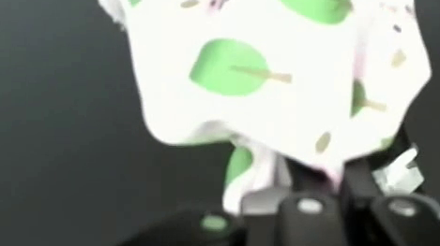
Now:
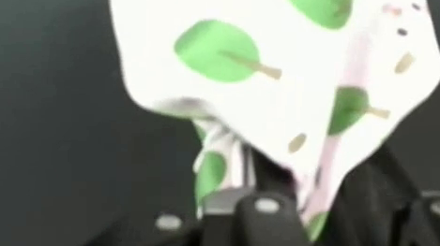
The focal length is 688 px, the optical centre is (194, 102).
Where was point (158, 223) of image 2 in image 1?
on the gripper
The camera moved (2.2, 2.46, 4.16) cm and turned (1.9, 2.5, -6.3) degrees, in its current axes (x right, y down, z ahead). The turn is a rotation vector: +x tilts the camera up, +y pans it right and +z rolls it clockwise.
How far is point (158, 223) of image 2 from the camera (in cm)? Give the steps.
Match in image 1: it moves with the camera, so can't triangulate
Estimated depth ≈ 12.0 cm
